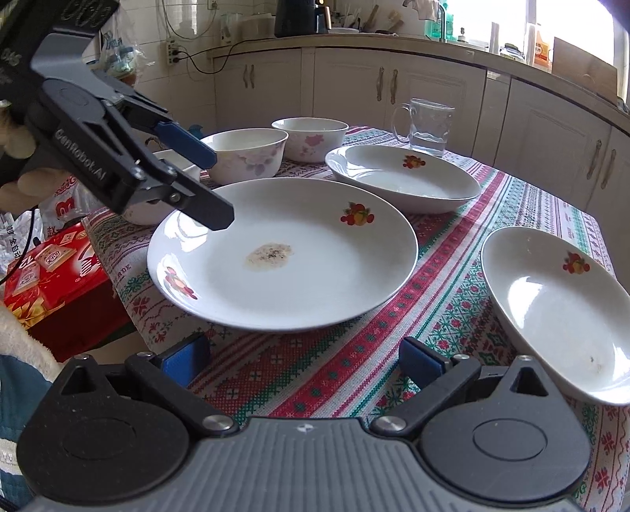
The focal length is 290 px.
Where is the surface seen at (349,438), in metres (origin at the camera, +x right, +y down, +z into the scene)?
(0.009, 0.034, 0.053)

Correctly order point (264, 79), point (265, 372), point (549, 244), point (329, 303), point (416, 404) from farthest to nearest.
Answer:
1. point (264, 79)
2. point (549, 244)
3. point (329, 303)
4. point (265, 372)
5. point (416, 404)

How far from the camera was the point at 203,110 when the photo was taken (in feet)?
5.27

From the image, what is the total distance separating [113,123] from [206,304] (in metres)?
0.11

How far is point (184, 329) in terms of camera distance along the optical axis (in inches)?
6.41

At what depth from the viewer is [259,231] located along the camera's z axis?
0.772ft

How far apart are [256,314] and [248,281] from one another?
0.03 m

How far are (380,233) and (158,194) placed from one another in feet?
0.52

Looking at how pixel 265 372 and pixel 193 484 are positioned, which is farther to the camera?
pixel 265 372

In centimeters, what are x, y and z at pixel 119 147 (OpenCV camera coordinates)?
(-7.6, -5.0, 9.4)

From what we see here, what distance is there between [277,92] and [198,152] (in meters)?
1.35

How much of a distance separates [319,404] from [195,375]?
0.06 metres

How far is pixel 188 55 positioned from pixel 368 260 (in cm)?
185.5

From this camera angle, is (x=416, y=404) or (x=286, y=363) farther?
(x=286, y=363)

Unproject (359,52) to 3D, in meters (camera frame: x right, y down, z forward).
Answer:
(0.216, -0.865, 0.909)

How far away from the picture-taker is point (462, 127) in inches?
32.27

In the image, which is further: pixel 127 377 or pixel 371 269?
pixel 371 269

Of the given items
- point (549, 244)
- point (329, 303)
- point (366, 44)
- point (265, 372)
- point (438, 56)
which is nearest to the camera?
point (265, 372)

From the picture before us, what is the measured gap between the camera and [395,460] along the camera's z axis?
45 millimetres

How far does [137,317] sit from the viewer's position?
0.568 ft

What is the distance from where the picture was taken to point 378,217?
0.738 feet

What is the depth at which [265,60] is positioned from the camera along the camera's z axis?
47.99 inches

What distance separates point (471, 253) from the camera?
0.23 m
